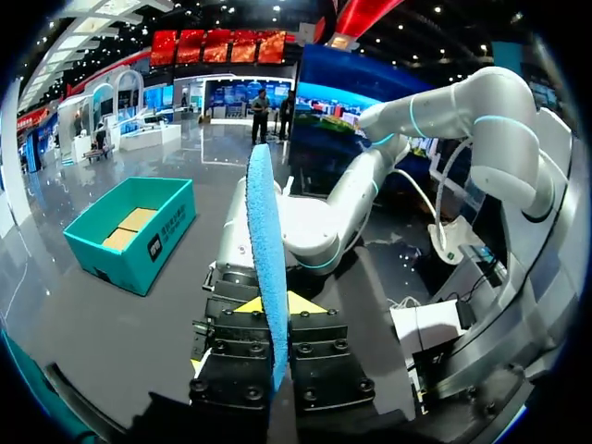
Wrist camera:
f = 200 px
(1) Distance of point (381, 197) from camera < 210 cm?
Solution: no
